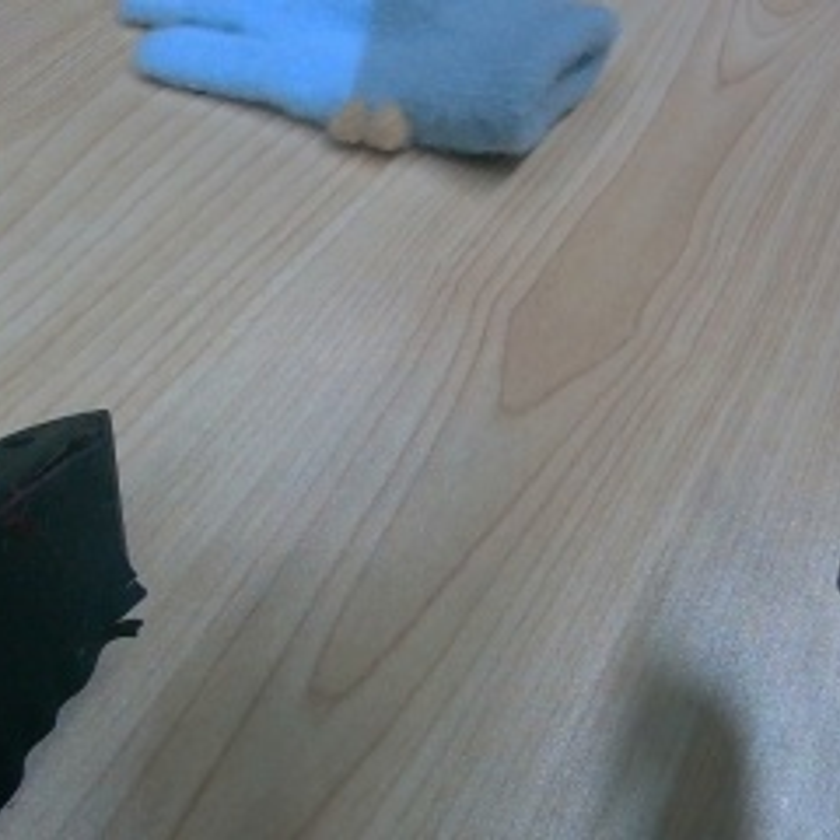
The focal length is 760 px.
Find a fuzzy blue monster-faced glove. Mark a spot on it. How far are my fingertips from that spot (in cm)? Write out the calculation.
Where the fingertips would meet: pixel (477, 471), depth: about 11.4 cm
Fuzzy blue monster-faced glove: pixel (442, 75), depth: about 16.9 cm
Ahead = object depth - fingertip depth = 16.9 - 11.4 = 5.5 cm
Right of the fingertips: about -0.3 cm
Down from the fingertips: about -8.5 cm
Total distance = sqrt(ahead^2 + right^2 + down^2) = sqrt(5.5^2 + (-0.3)^2 + (-8.5)^2) = 10.1 cm
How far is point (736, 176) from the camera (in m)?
0.180
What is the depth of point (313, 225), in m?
0.163
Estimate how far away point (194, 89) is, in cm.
18.8
